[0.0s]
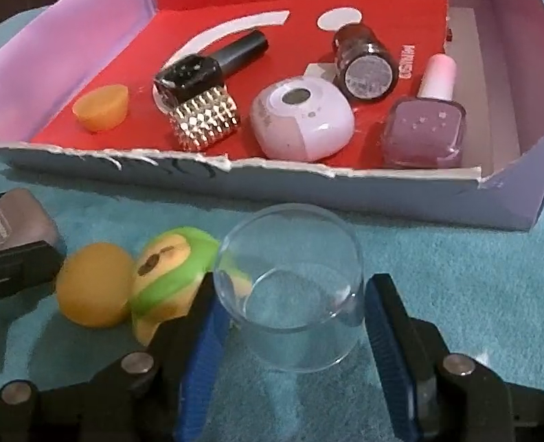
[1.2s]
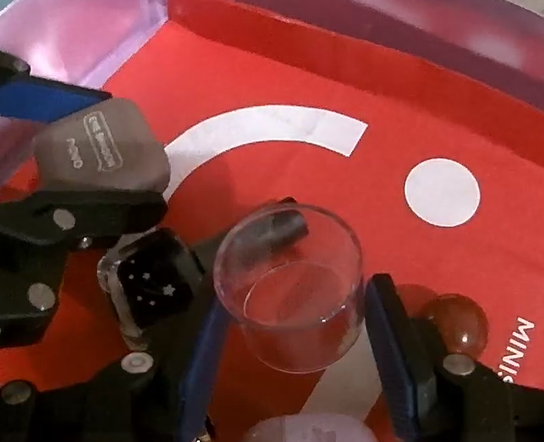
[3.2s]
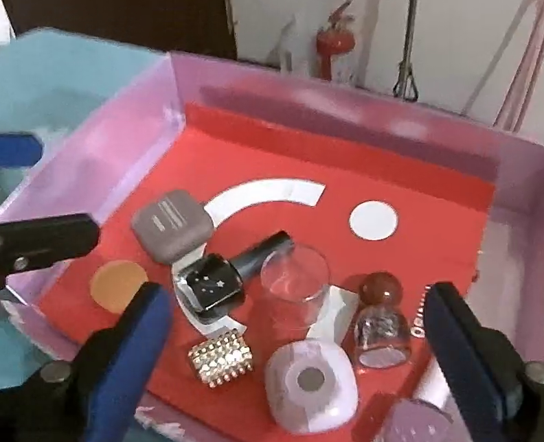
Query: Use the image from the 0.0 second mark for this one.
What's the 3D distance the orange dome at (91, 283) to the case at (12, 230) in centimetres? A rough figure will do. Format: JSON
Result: {"value_cm": 4}
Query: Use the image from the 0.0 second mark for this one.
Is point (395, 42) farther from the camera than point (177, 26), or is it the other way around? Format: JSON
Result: {"value": "point (177, 26)"}
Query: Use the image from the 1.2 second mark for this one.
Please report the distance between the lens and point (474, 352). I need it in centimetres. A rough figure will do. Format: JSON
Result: {"value_cm": 11}
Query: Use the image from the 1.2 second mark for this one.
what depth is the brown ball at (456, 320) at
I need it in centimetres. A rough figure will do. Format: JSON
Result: {"value_cm": 12}
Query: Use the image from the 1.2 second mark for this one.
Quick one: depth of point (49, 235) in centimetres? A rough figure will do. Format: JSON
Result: {"value_cm": 10}
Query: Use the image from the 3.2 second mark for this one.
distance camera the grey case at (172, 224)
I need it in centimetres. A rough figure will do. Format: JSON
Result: {"value_cm": 27}
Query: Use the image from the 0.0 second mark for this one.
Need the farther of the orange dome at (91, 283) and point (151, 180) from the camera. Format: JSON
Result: {"value": "point (151, 180)"}
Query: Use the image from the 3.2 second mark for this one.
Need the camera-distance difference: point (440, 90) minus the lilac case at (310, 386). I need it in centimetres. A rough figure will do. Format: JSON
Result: {"value_cm": 105}
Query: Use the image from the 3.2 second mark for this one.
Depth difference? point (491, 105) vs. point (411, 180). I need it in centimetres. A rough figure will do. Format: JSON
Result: {"value_cm": 90}
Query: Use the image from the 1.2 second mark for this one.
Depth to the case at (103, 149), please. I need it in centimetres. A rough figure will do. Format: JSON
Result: {"value_cm": 14}
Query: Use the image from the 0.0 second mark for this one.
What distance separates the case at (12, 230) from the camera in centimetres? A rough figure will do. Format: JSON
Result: {"value_cm": 15}
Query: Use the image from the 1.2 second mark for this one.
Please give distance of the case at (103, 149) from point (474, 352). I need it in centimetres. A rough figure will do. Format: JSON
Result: {"value_cm": 14}
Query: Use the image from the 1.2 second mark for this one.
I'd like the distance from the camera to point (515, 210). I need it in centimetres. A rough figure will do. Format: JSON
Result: {"value_cm": 15}
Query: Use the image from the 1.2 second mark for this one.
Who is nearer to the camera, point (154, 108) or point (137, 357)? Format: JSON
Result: {"value": "point (137, 357)"}
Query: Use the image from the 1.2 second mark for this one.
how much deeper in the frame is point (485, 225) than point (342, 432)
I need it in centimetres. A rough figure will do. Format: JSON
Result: {"value_cm": 4}
